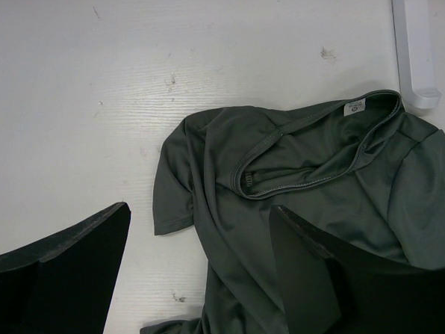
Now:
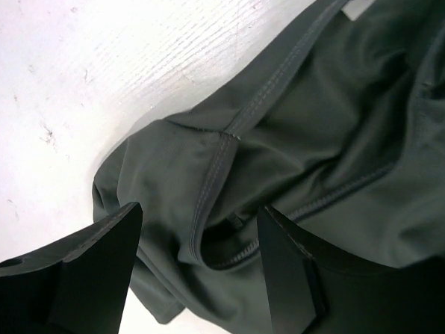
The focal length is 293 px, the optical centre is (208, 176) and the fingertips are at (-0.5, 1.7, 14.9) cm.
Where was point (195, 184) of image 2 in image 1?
[250, 144]
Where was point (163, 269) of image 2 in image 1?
[208, 180]
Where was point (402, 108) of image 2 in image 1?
[352, 154]
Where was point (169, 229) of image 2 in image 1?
[217, 163]
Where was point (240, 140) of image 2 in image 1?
[281, 136]
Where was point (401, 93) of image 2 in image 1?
[353, 148]
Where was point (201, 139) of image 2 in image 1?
[267, 124]
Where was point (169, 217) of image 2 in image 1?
[223, 155]
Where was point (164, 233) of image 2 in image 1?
[215, 163]
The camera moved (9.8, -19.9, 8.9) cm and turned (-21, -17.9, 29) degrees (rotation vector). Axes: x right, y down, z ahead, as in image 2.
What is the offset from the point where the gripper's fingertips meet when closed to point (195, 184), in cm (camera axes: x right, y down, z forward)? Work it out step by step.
Same point in image 1: (250, 144)
Lens distortion: small
Without the rotation = (250, 144) rotated by (21, 17.9, -29) degrees = (303, -28)
Shift in y = -28 - 184 = -212 px
Pixels from centre = -28 - 176 = -204 px
Depth = (focal length × move down - pixels from centre × move ahead) / shift = (293 × (-19.9) - (-204) × 8.9) / (-212) = (-5830.7 - (-1815.6)) / (-212) = -4015.1 / (-212) = 18.9 cm
Right of the camera = (x - centre x) × depth / focal length = (195 - 208) × 18.9 / 293 = -0.8 cm
Down from the camera = (y - centre y) × depth / focal length = (184 - 176) × 18.9 / 293 = 0.5 cm
Offset = (right, down, depth) - fingertips = (-0.8, 0.5, 18.9) - (-0.5, 1.7, 14.9) = (-0.3, -1.2, 4.0) cm
Between the fingers? no
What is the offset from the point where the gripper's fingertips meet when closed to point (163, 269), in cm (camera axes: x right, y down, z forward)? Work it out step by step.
Same point in image 1: (208, 180)
Lens distortion: small
Without the rotation = (208, 180) rotated by (21, 17.9, -29) degrees = (276, 44)
Shift in y = 44 - 269 = -225 px
Pixels from centre = 44 - 176 = -132 px
Depth = (focal length × move down - pixels from centre × move ahead) / shift = (293 × (-19.9) - (-132) × 8.9) / (-225) = (-5830.7 - (-1174.8)) / (-225) = -4655.9 / (-225) = 20.7 cm
Right of the camera = (x - centre x) × depth / focal length = (163 - 208) × 20.7 / 293 = -3.2 cm
Down from the camera = (y - centre y) × depth / focal length = (269 - 176) × 20.7 / 293 = 6.6 cm
Offset = (right, down, depth) - fingertips = (-3.2, 6.6, 20.7) - (-0.5, 1.7, 14.9) = (-2.7, 4.9, 5.8) cm
Between the fingers? no
